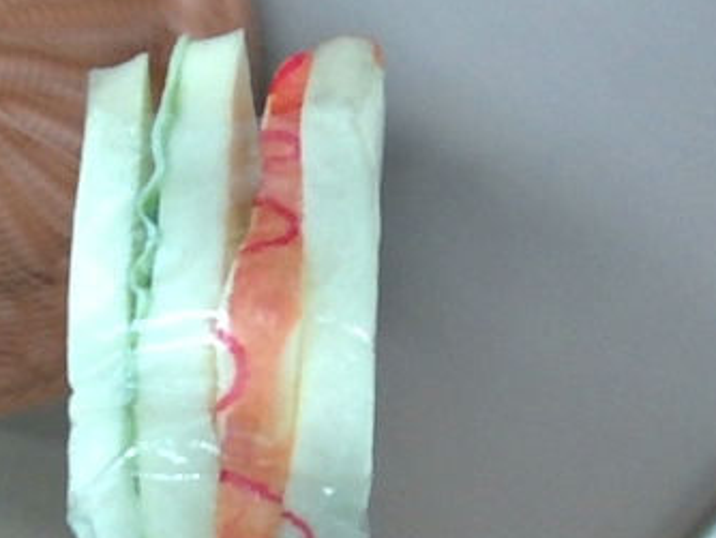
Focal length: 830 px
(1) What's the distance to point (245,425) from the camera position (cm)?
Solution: around 10.8 cm
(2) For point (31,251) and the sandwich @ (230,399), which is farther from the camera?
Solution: point (31,251)
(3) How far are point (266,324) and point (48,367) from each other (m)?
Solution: around 0.248 m
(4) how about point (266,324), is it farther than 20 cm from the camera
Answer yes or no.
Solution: no
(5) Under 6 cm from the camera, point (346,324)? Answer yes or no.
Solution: no
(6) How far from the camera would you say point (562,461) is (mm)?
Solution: around 391 mm
